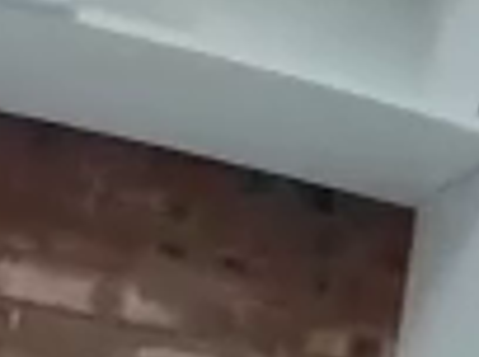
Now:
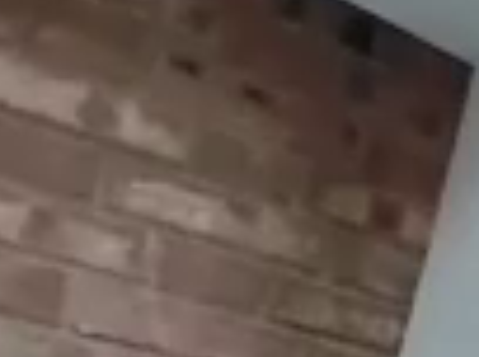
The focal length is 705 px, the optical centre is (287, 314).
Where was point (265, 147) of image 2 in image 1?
[246, 307]
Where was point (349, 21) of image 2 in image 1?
[306, 190]
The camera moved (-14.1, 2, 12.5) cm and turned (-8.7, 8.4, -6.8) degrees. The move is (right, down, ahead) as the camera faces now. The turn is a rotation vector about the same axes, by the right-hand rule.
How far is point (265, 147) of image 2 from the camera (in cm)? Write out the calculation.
Match in image 1: (246, 307)
Lens distortion: small
Without the rotation = (246, 307) rotated by (8.7, -8.4, 6.8) degrees = (147, 187)
Shift in x = 147 - 265 = -118 px
Pixels from centre = 147 - 287 = -140 px
Depth = (focal length * move right - pixels from centre * move ahead) / shift = (705 * (-14.1) - (-140) * 12.5) / (-118) = (-9940.5 - (-1750)) / (-118) = -8190.5 / (-118) = 69.4 cm
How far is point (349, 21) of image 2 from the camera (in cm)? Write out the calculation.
Match in image 1: (306, 190)
Lens distortion: too large to triangulate
Estimated depth ~ 72.7 cm
